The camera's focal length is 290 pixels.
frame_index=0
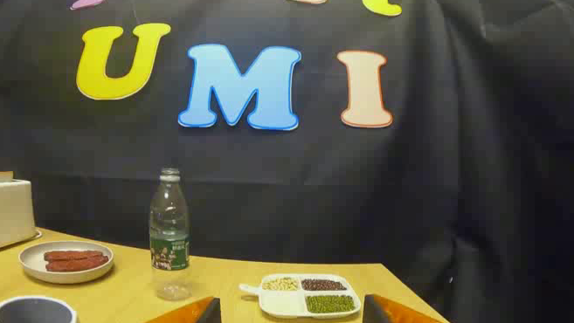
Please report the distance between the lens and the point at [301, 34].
Around 733 millimeters.
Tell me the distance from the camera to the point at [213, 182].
That's 681 millimeters.
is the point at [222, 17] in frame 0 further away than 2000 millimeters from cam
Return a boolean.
false
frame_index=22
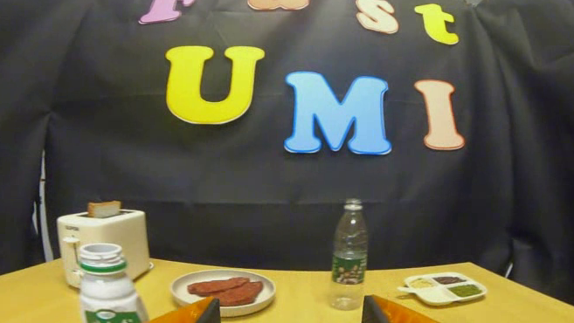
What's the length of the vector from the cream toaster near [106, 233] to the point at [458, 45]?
Around 1205 millimeters, point to point.
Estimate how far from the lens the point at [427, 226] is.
747 millimeters from the camera.
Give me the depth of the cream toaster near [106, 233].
Approximately 415 millimeters.
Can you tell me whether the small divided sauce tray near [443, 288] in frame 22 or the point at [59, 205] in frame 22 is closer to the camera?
It looks like the small divided sauce tray near [443, 288] in frame 22 is nearer.
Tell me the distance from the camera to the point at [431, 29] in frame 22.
That's 827 millimeters.
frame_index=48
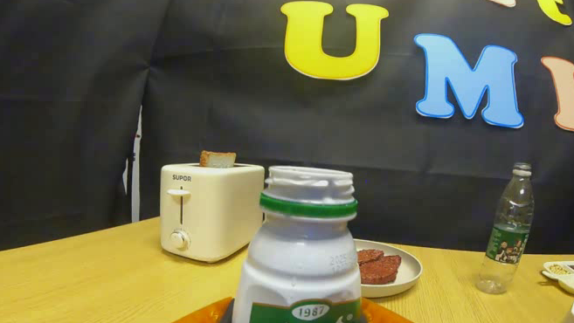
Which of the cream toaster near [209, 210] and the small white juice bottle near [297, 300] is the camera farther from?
The cream toaster is further.
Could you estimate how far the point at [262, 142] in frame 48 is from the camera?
Around 721 millimeters.
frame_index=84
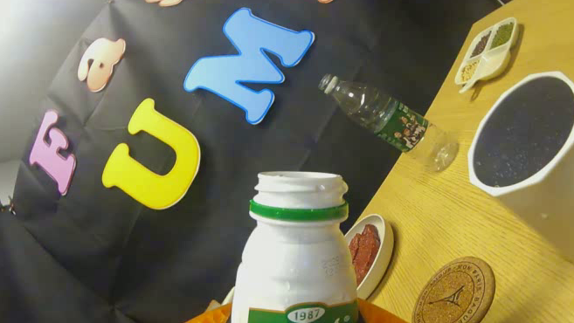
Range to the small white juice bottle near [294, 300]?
I'd estimate 88 millimeters.
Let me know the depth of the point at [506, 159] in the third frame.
It's 560 millimeters away.
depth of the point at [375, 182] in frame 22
761 millimeters from the camera.
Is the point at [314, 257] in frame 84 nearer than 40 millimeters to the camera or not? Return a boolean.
false
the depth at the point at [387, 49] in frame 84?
Close to 656 millimeters.
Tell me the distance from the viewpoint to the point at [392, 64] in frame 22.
It's about 805 millimeters away.
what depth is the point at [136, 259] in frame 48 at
The point at [136, 259] in frame 48 sits about 377 millimeters away.
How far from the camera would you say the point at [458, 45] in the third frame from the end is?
The depth is 831 millimeters.
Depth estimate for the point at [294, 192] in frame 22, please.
Depth: 748 millimeters.
